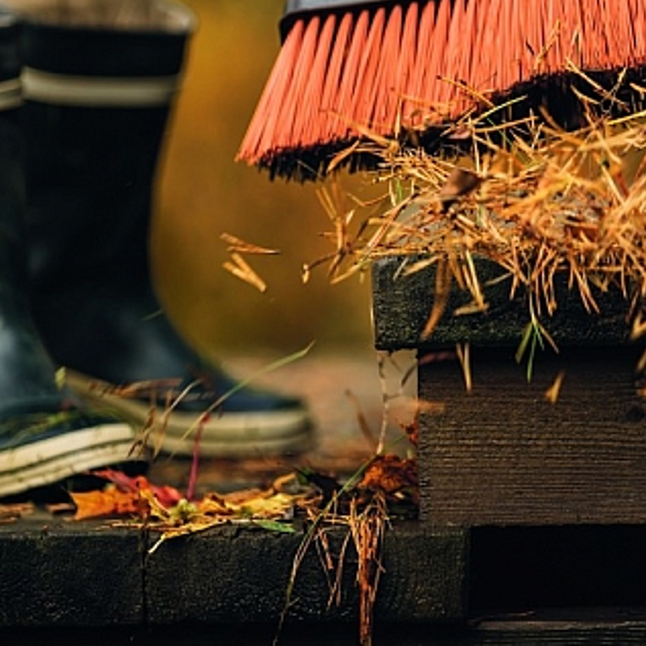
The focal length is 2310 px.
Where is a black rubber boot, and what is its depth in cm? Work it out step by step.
Pixel: (111, 245)
Endpoints: (54, 29), (188, 449)
Apparent size = sqrt((188 - 54)^2 + (449 - 29)^2) = 441 px
Real size ≈ 29.4 cm
Distance = focal length * real size / apparent size = 2310 * 29.4 / 441 = 154.0 cm
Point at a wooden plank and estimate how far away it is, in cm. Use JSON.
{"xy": [575, 325], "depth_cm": 111.3}
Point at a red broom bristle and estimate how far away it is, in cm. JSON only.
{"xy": [536, 27], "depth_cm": 120.1}
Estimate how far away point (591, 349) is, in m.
1.125
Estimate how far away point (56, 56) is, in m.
1.524
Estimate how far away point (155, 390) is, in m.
1.485
